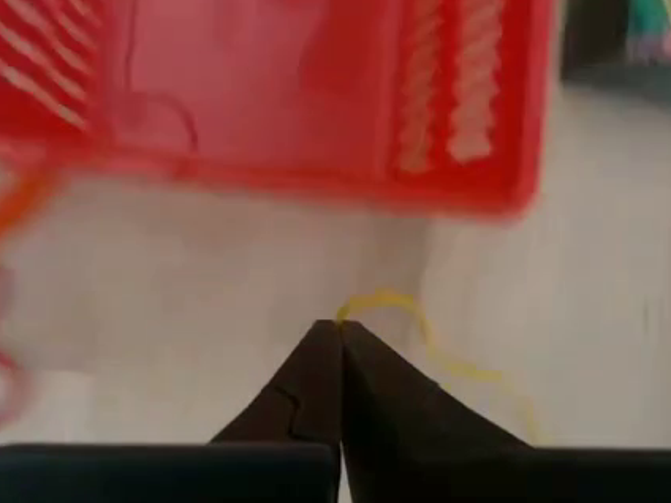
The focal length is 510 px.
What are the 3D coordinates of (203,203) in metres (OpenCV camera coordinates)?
(-0.040, -0.014, 0.151)

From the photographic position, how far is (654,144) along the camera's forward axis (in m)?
0.20

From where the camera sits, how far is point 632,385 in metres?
0.19

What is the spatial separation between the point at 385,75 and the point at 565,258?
8.9 cm

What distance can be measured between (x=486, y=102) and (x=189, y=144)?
0.08 metres

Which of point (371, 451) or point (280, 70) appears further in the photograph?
point (280, 70)

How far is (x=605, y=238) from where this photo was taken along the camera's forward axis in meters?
0.19

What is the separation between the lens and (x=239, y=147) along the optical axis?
5.95 inches

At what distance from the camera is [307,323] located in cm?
16.0

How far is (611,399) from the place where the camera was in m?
0.19

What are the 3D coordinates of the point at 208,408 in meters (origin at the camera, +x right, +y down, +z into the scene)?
(-0.038, 0.047, 0.151)

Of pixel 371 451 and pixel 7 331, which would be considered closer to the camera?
pixel 371 451

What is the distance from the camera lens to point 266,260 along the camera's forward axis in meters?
0.16

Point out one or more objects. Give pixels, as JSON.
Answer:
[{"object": "yellow rubber band", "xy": [426, 332]}]

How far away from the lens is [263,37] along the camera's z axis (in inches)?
6.05

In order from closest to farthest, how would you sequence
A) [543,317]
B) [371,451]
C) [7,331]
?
[371,451] → [7,331] → [543,317]

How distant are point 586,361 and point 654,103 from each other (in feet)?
0.31

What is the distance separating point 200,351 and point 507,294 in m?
0.10
